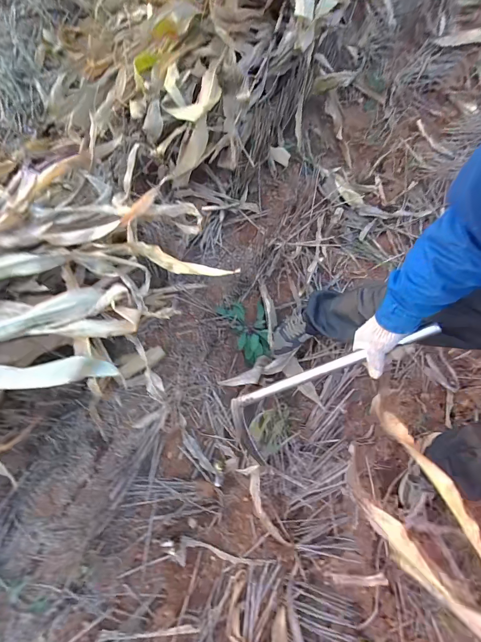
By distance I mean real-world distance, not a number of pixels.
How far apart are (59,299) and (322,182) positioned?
112.9 centimetres

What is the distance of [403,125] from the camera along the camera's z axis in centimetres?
158.8

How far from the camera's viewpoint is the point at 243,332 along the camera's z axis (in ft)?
3.632

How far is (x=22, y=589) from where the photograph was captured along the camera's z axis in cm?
81.6

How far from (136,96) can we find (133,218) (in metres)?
0.714

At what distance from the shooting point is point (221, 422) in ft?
3.225

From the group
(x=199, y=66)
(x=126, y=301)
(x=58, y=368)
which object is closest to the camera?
(x=58, y=368)

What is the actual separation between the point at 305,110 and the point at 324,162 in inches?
8.85

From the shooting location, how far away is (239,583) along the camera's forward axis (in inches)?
35.21

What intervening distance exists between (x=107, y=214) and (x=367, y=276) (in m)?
0.967

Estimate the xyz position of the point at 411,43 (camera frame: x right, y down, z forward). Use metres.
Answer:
(0.947, -1.539, 1.792)

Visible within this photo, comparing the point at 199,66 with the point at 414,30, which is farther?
the point at 414,30

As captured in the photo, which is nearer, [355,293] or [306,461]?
[355,293]

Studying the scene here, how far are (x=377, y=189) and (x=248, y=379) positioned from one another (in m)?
1.009

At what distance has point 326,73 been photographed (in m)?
1.375

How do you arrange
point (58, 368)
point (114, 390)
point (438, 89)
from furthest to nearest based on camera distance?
point (438, 89)
point (114, 390)
point (58, 368)

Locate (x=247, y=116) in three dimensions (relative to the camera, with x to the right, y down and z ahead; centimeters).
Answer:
(2.7, -76.3, 120.8)

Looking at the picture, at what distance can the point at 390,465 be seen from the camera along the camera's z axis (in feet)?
3.735

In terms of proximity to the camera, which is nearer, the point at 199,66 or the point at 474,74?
the point at 199,66

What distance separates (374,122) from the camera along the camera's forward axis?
159.8 centimetres

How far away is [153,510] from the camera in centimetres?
90.7

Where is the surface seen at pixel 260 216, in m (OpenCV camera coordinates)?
(0.075, -0.398, 1.236)

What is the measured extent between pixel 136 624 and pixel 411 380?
1.169 metres
